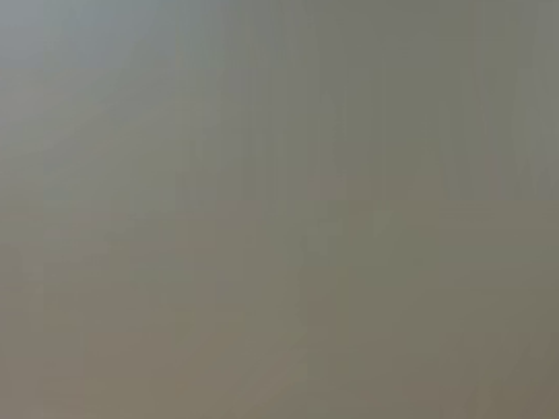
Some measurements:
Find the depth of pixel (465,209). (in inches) 23.8 in.
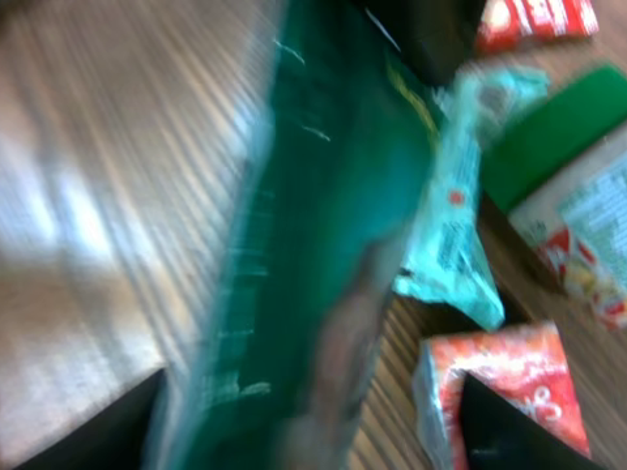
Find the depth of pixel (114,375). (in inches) 8.8 in.
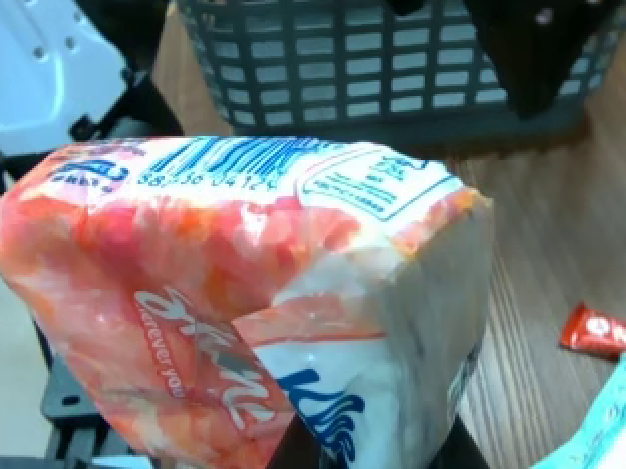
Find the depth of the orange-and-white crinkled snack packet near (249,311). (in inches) 3.1 in.
